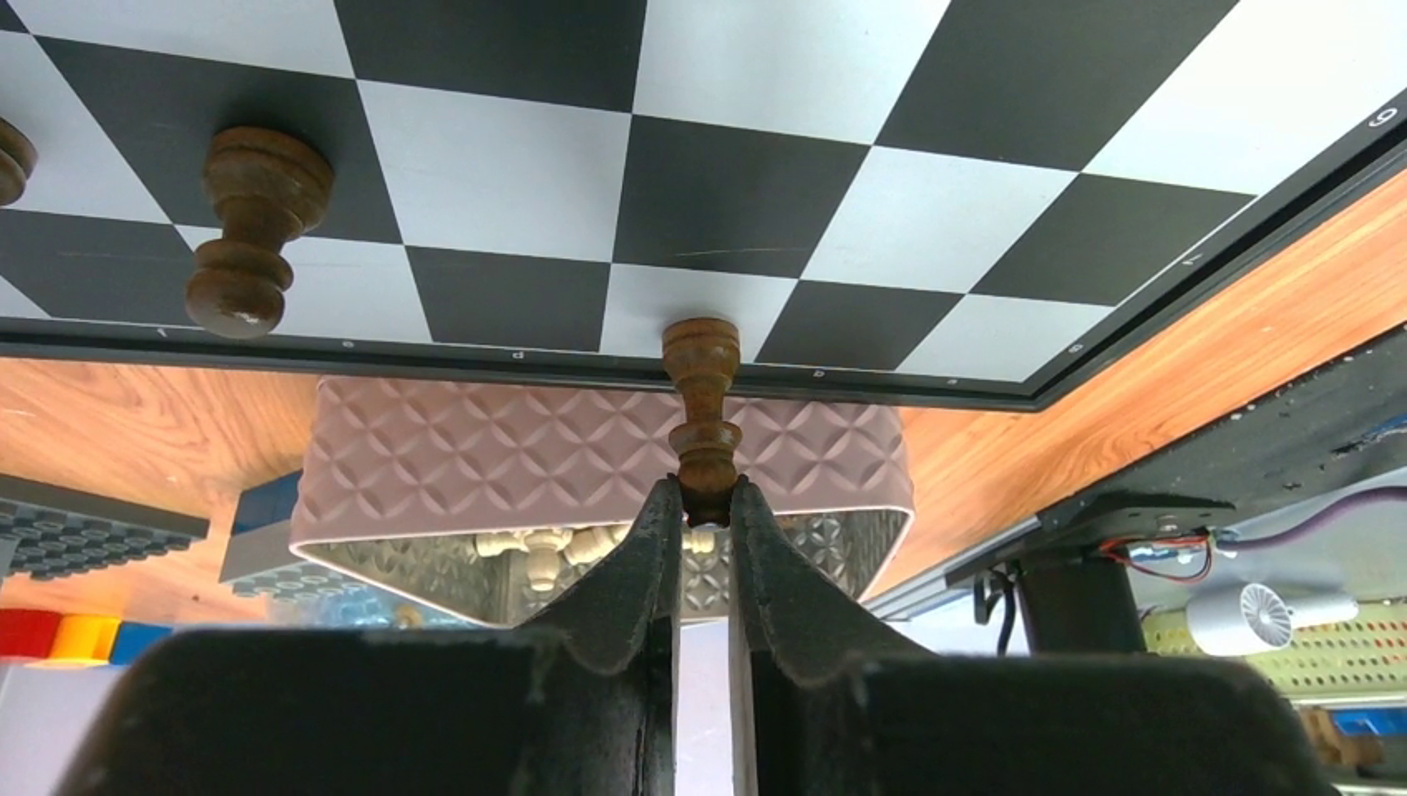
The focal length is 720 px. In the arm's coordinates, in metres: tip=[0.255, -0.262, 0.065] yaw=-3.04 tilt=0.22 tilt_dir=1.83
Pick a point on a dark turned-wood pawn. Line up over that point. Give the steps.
Dark turned-wood pawn: at (704, 390)
Going straight down, the gripper lands at: (706, 354)
Offset right in the picture ≈ -0.001 m
Offset up in the picture ≈ 0.013 m, ignoring height (the point only appears below the landing spot because of the viewpoint)
Picture right, in the arm's axes = (cos(yaw), sin(yaw)) = (cos(-3.04), sin(-3.04)) = (-0.995, -0.101)
Picture up, in the arm's axes = (-sin(yaw), cos(yaw)) = (0.101, -0.995)
Move = offset right × picture right + offset up × picture up = -0.001 × (-0.995, -0.101) + 0.013 × (0.101, -0.995) = (0.002, -0.013) m
New position = tip + move = (0.255, -0.262) + (0.002, -0.013) = (0.257, -0.275) m
Length of the move = √(0.002² + (-0.013)²) = 0.013 m
Lined up already (within 0.02 m)? 0.013 < 0.02, so yes
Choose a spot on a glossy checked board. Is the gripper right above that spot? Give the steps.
Glossy checked board: at (500, 166)
Going straight down, the gripper lands at: (706, 354)
Offset right in the picture ≈ -0.031 m
Offset up in the picture ≈ 0.061 m
Picture right, in the arm's axes = (cos(yaw), sin(yaw)) = (cos(-3.04), sin(-3.04)) = (-0.995, -0.101)
Picture up, in the arm's axes = (-sin(yaw), cos(yaw)) = (0.101, -0.995)
Move = offset right × picture right + offset up × picture up = -0.031 × (-0.995, -0.101) + 0.061 × (0.101, -0.995) = (0.037, -0.058) m
New position = tip + move = (0.255, -0.262) + (0.037, -0.058) = (0.292, -0.320) m
Length of the move = √(0.037² + (-0.058)²) = 0.069 m
Lined up (within 0.02 m)? 0.069 ≥ 0.02, so no
